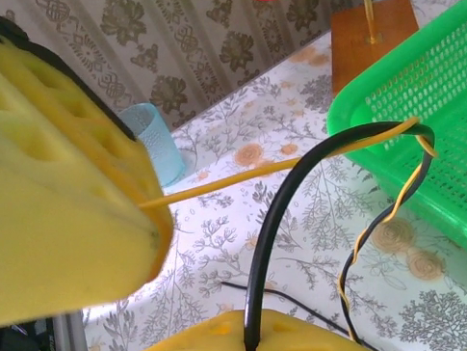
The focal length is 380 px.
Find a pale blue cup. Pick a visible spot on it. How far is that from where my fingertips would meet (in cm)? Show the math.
Where the fingertips would meet: pixel (250, 329), depth ≈ 9.3 cm
Pale blue cup: pixel (142, 119), depth ≈ 48.5 cm
Ahead = object depth − fingertip depth = 48.5 − 9.3 = 39.2 cm
Right of the fingertips ≈ -13.4 cm
Down from the fingertips ≈ -12.2 cm
Distance = √(ahead² + right² + down²) = √(39.2² + (-13.4)² + (-12.2)²) = 43.2 cm
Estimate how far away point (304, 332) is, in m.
0.08
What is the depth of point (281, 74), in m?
0.59
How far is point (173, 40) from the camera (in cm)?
59.8
